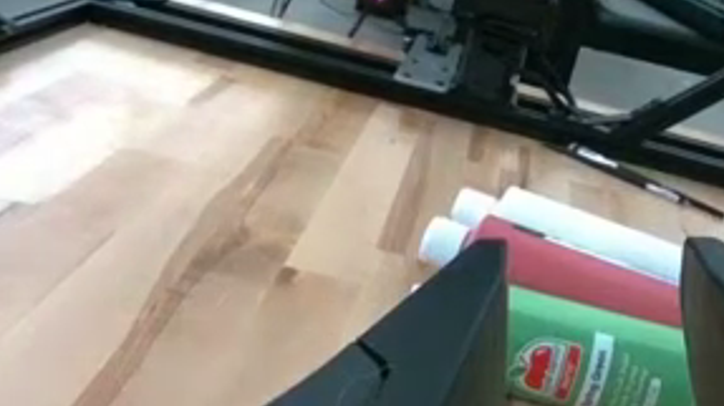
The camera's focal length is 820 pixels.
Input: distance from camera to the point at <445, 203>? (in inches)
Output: 22.9 inches
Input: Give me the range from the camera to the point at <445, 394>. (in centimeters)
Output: 6.6 centimeters
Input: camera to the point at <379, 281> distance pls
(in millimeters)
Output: 473 millimeters
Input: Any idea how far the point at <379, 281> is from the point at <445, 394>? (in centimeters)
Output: 40.8 centimeters
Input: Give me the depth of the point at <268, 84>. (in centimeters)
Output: 73.2 centimeters
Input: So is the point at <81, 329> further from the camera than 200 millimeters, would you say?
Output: Yep
